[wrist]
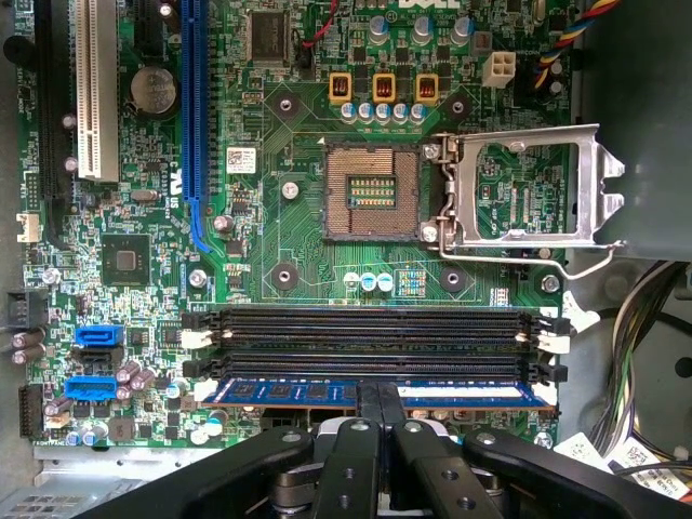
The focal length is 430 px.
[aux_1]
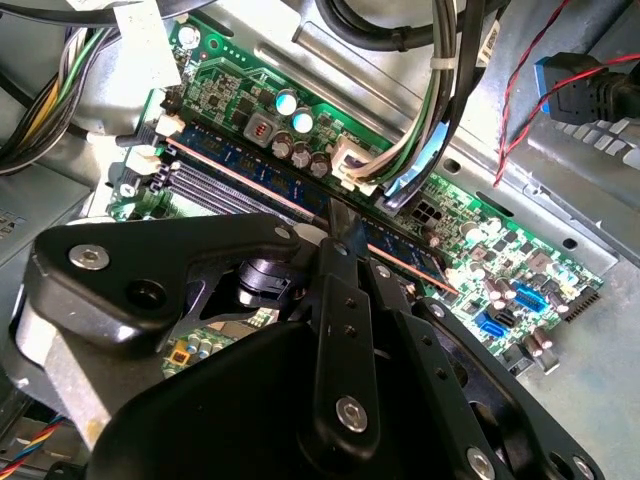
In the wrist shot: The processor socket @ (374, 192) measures 0.04 meters across.
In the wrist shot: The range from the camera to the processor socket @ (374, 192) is 0.19 meters.
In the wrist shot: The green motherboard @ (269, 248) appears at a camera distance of 0.19 meters.
